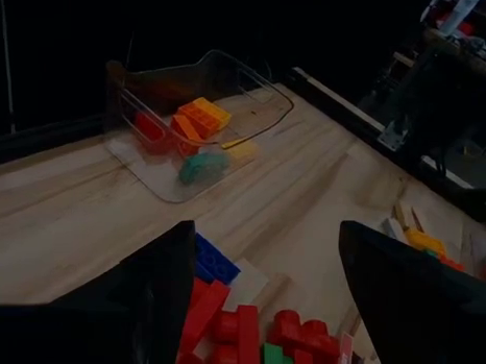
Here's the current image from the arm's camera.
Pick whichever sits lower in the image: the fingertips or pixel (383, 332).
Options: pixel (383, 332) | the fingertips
pixel (383, 332)
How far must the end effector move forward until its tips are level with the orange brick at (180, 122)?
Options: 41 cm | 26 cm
41 cm
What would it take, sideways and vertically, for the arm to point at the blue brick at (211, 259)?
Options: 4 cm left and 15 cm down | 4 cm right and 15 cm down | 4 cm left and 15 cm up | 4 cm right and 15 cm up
4 cm left and 15 cm down
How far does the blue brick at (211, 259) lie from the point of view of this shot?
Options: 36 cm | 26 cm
36 cm
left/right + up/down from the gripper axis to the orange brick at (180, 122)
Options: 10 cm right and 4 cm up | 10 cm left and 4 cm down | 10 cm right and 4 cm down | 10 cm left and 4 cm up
10 cm left and 4 cm down
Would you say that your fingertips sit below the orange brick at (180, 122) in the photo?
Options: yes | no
yes
